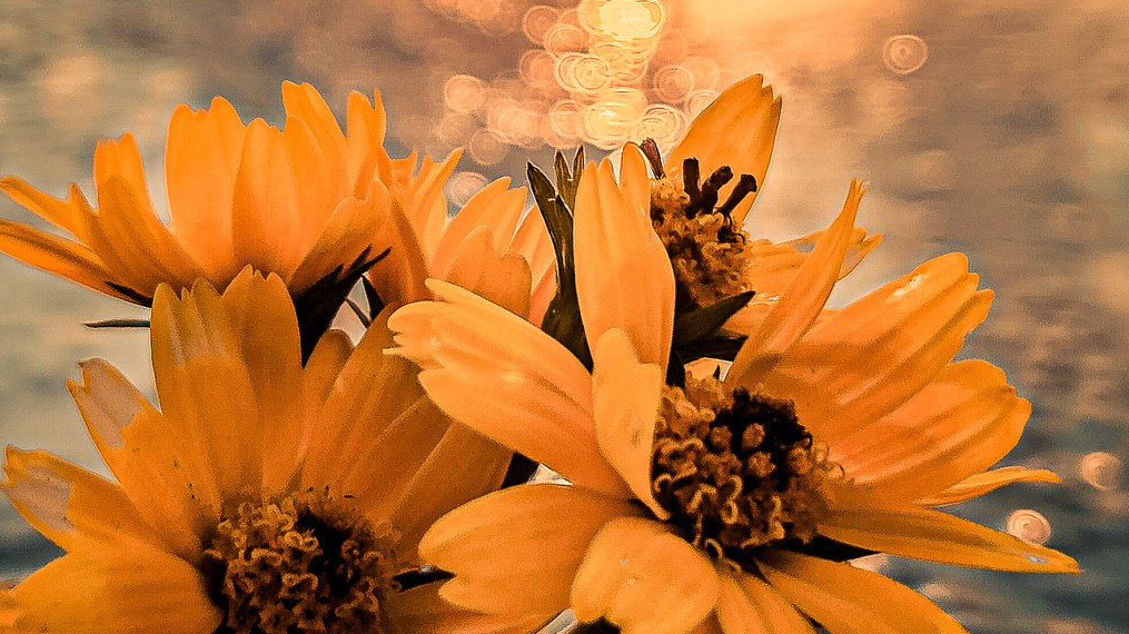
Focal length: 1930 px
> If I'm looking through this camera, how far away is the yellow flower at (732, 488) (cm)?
about 10.1 cm
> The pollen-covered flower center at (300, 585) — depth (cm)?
about 10.1 cm
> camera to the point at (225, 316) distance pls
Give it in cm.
about 10.8 cm
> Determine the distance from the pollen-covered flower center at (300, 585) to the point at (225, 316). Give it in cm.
about 1.6 cm
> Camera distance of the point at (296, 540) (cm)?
about 10.3 cm
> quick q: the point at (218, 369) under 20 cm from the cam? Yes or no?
yes
